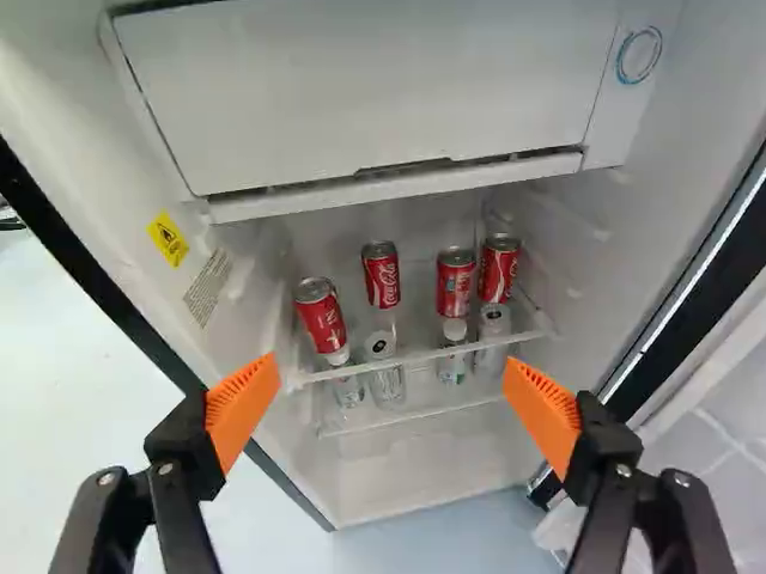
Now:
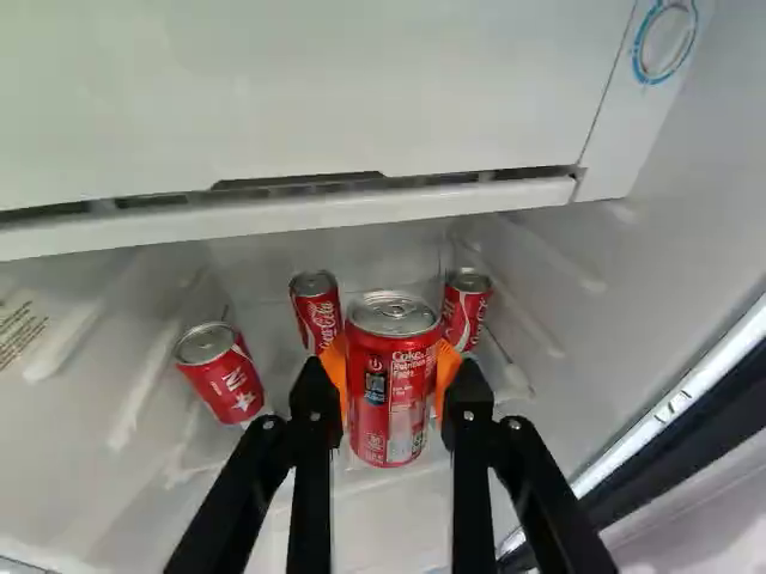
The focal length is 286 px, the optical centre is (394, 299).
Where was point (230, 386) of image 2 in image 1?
[328, 322]
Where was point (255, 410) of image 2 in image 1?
[340, 345]
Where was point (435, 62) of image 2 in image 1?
[485, 89]
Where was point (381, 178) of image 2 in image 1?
[445, 162]
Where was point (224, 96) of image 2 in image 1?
[368, 120]
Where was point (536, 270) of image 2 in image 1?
[558, 229]
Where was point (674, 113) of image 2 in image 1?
[651, 102]
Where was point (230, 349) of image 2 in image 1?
[329, 294]
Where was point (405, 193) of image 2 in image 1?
[462, 170]
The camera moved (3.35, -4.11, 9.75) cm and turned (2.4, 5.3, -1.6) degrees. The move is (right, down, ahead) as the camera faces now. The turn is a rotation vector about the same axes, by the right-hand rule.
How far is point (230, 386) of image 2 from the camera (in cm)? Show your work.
In image 1: (328, 322)
Lens distortion: small
Without the rotation = (328, 322) rotated by (-2.4, -5.3, 1.6) degrees = (298, 333)
Disparity in x = 298 - 230 = 68 px
Pixels from centre = 298 - 394 = -96 px
Depth = (focal length * move right - pixels from centre * move ahead) / disparity = (286 * 3.35 - (-96) * 9.75) / 68 = (958.1 - (-936)) / 68 = 1894.1 / 68 = 27.9 cm
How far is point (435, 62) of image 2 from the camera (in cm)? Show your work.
In image 1: (485, 89)
Lens distortion: small
Without the rotation = (485, 89) rotated by (-2.4, -5.3, 1.6) degrees = (460, 114)
Disparity in y = 114 - 62 = 52 px
Pixels from centre = 114 - 299 = -185 px
Depth = (focal length * move down - pixels from centre * move ahead) / disparity = (286 * (-4.11) - (-185) * 9.75) / 52 = (-1175.46 - (-1803.75)) / 52 = 628.29 / 52 = 12.1 cm
